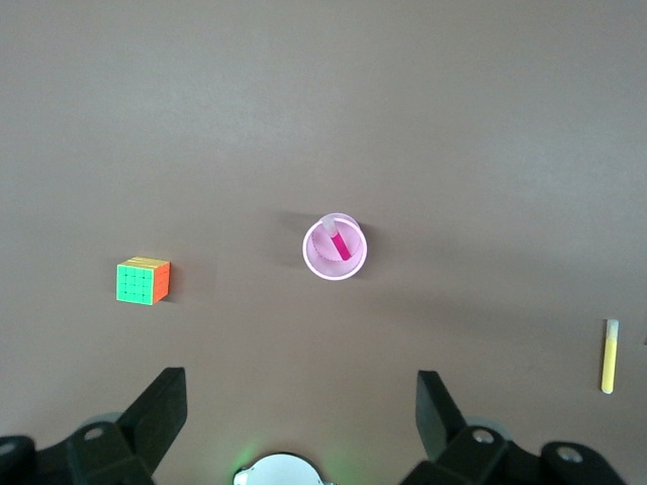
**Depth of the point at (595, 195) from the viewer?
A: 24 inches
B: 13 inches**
A

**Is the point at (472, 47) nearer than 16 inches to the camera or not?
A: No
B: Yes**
A

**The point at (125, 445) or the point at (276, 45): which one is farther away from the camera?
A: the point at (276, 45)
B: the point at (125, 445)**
A

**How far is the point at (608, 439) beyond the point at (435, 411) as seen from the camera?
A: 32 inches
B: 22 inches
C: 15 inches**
B

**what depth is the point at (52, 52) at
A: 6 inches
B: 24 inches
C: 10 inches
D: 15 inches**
B

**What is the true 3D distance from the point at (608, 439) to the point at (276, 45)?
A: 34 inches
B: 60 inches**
A

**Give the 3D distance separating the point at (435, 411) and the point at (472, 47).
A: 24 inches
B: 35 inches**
A

